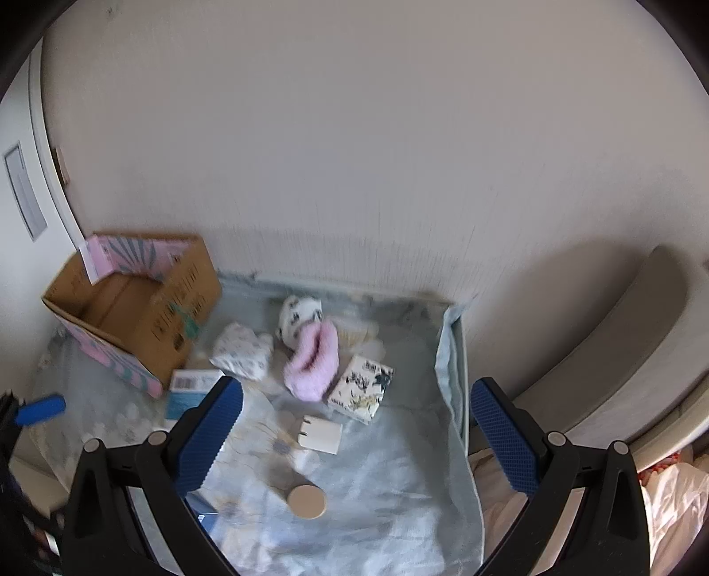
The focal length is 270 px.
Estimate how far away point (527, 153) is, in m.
0.176
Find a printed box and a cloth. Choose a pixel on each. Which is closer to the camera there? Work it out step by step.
Printed box: at (361, 390), depth ≈ 25.8 cm
Cloth: at (377, 510), depth ≈ 19.5 cm
Comparison: 19.5 < 25.8
Closer: cloth
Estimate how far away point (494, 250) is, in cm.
25.4
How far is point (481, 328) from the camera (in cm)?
33.6
